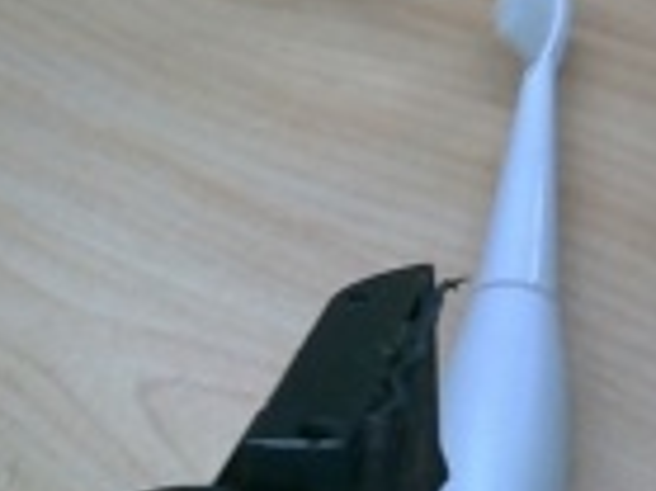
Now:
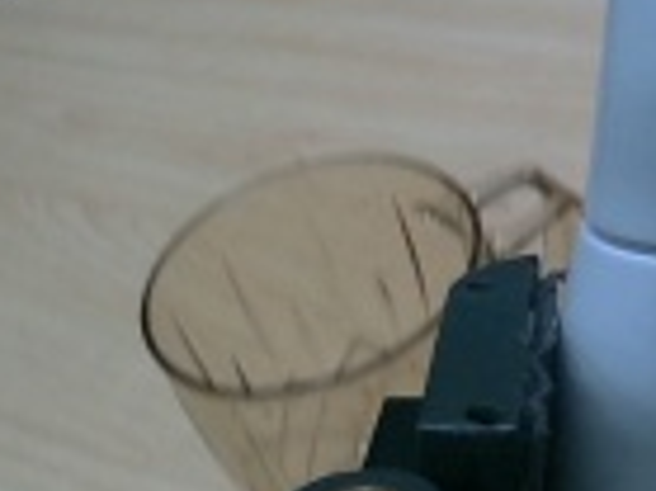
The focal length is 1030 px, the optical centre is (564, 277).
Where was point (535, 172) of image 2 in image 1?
out of view
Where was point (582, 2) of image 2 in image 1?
out of view
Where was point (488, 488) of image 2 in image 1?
on the gripper
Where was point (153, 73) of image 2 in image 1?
out of view
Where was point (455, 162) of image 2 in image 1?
out of view
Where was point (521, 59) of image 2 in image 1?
out of view
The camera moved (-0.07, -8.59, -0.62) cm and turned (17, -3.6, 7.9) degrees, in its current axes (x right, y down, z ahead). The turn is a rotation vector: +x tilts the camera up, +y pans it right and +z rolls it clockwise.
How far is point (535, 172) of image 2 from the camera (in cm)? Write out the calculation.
Same point in image 1: out of view, so can't triangulate
Estimated depth ≈ 39.7 cm
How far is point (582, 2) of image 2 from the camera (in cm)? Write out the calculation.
Same point in image 1: out of view, so can't triangulate
Estimated depth ≈ 50.3 cm
